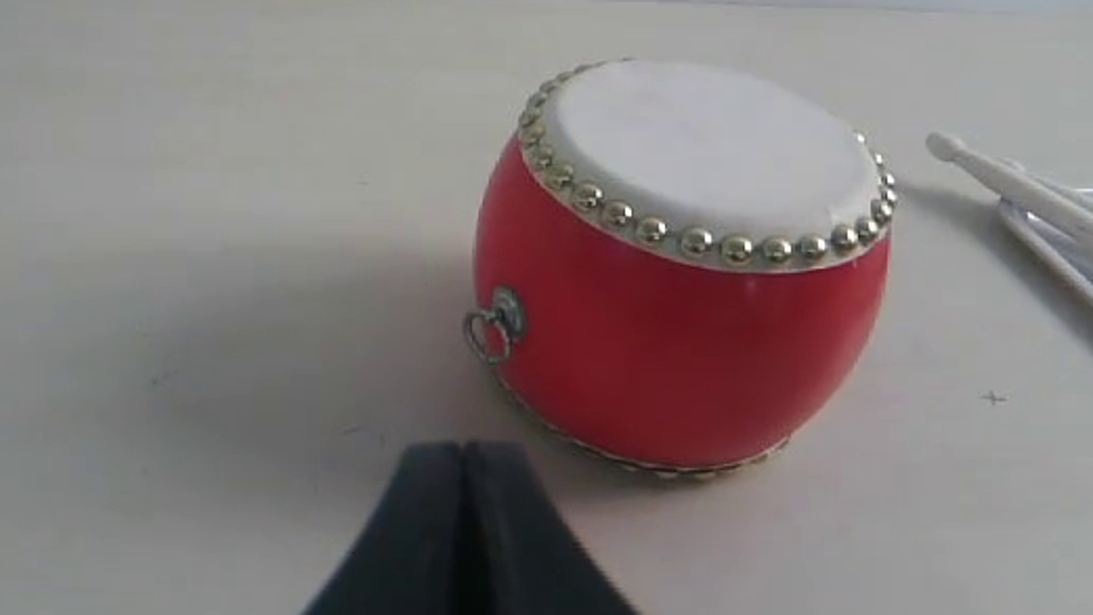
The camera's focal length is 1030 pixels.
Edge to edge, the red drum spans 13.1 cm.
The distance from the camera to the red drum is 29.3 cm.
